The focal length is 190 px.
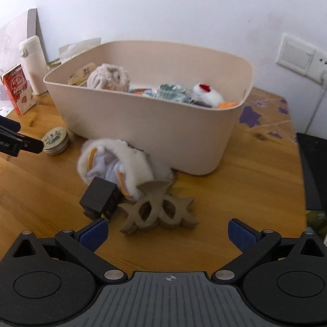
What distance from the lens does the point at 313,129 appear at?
0.422 metres

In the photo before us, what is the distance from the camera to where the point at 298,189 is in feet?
0.781

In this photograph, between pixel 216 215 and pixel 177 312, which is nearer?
pixel 177 312

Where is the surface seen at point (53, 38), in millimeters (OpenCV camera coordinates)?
(-405, -469, 487)

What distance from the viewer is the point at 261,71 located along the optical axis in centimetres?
39.7

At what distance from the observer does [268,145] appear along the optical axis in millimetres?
297

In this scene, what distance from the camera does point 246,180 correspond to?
0.250 meters

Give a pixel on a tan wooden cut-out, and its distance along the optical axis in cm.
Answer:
(157,209), 19.4 cm

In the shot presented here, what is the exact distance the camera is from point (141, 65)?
1.176ft

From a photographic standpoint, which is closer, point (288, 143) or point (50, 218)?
point (50, 218)

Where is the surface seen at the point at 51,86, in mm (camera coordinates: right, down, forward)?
(-157, -111, 216)

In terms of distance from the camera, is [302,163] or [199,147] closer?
[199,147]

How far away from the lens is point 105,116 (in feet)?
0.699

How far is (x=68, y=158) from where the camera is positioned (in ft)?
0.926

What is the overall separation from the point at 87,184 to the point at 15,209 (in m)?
0.136

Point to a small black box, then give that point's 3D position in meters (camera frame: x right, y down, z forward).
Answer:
(99, 196), at (-0.073, 0.037, 0.202)

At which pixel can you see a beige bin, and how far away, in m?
(152, 125), 0.196 m

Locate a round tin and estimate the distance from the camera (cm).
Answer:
[55, 140], 28.2 cm

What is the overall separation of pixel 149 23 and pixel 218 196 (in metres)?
0.464

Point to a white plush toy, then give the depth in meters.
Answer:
[114,163], 0.222 meters

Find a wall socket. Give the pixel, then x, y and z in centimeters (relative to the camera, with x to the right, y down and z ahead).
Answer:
(308,58), at (34.8, -27.0, 30.4)

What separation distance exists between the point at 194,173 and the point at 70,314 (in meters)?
0.221

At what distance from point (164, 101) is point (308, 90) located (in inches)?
18.15
